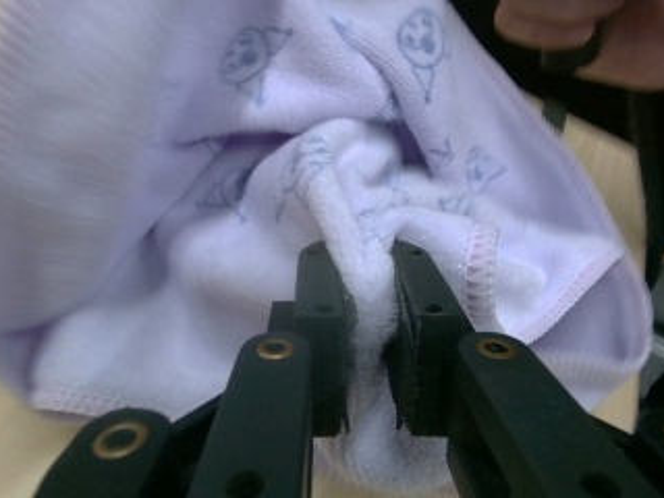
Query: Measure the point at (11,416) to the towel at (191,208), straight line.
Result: About 3.7 inches
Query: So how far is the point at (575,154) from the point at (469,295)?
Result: About 12.4 inches
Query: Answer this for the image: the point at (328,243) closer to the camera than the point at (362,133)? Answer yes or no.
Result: Yes
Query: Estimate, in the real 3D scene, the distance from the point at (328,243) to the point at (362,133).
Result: About 1.7 inches
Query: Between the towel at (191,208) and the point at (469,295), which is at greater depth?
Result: The towel at (191,208)
